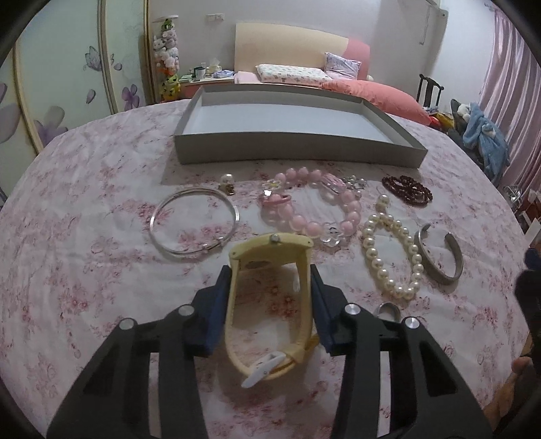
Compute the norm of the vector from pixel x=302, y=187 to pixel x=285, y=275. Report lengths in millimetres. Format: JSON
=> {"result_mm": 89}
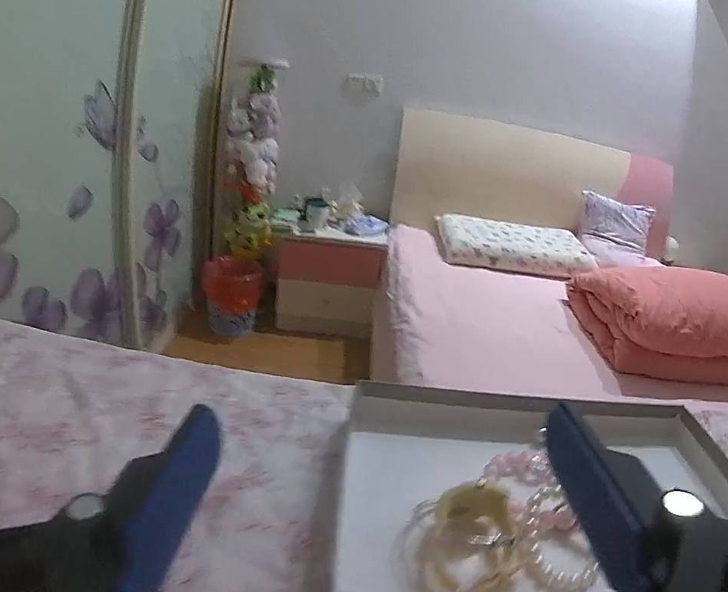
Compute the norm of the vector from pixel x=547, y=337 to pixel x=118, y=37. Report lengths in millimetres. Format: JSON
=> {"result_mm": 1562}
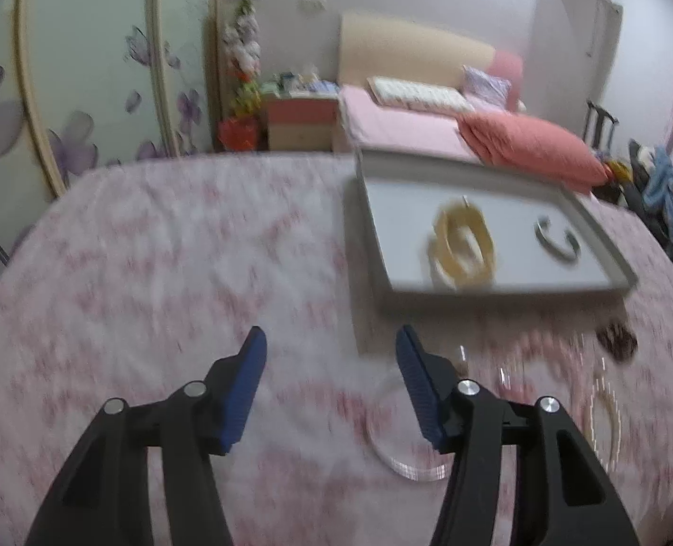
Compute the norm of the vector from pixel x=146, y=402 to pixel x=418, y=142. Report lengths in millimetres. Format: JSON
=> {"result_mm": 1320}
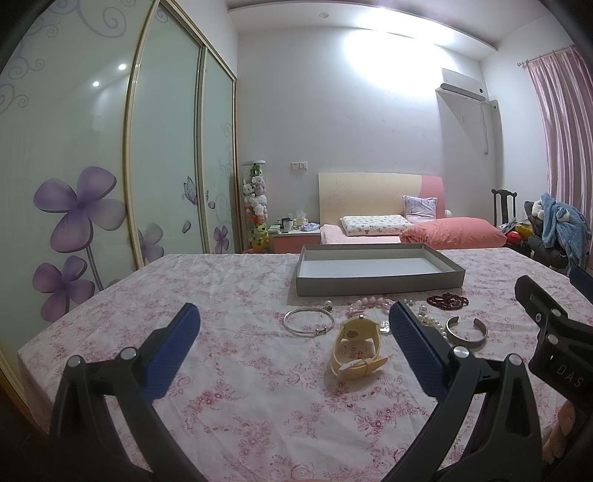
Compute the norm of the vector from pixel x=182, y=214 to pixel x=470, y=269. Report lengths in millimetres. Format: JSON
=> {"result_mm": 1511}
